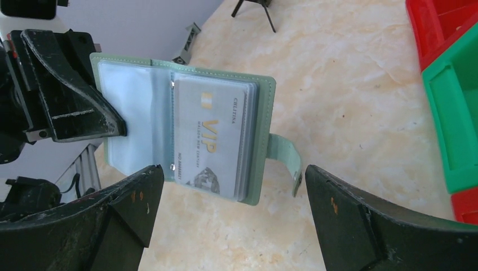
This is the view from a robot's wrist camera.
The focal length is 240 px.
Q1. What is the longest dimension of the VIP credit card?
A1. 86mm

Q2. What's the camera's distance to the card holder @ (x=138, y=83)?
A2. 186mm

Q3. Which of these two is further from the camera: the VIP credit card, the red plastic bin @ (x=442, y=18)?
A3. the red plastic bin

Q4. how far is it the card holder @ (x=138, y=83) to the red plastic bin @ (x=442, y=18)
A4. 302mm

